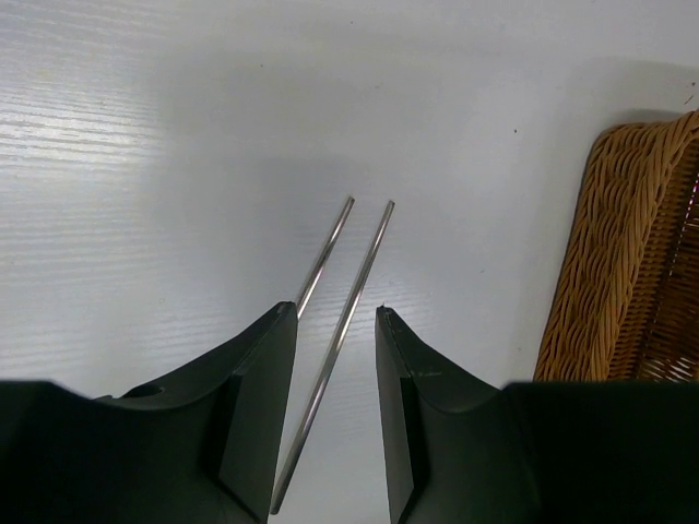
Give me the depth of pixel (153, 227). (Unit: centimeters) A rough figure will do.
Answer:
22 centimeters
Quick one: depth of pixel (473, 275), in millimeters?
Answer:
309 millimeters
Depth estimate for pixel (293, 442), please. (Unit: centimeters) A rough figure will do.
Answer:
29 centimeters
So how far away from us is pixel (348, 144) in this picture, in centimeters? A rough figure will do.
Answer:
25 centimeters
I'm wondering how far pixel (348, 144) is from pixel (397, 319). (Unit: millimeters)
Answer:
149 millimeters
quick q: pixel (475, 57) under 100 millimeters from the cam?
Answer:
no
